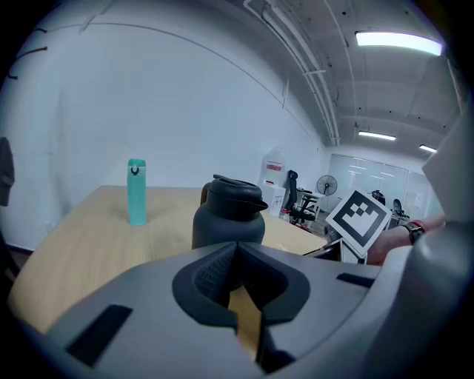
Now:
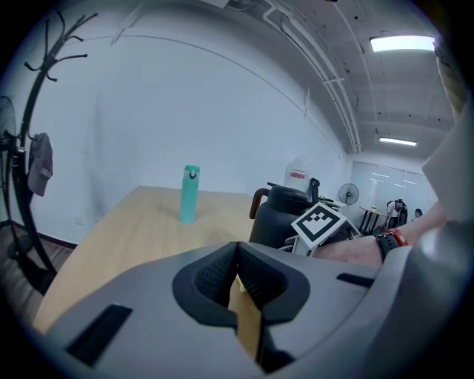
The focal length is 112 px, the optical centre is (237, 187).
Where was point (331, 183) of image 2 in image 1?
[309, 175]
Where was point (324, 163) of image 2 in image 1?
[301, 156]
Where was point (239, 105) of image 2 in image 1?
[210, 93]
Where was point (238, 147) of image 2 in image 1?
[208, 138]
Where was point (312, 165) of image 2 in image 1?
[289, 157]
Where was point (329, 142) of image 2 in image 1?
[308, 135]
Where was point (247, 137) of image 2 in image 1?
[218, 127]
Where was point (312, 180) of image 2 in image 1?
[290, 172]
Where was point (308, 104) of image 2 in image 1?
[286, 95]
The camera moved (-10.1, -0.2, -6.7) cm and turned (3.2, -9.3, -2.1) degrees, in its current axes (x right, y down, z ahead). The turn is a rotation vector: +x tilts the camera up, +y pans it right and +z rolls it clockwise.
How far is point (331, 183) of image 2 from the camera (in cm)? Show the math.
In image 1: (309, 175)
Lens distortion: too large to triangulate
Depth ≈ 275.5 cm
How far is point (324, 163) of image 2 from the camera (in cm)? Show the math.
In image 1: (301, 156)
Lens distortion: too large to triangulate
Depth ≈ 225.1 cm
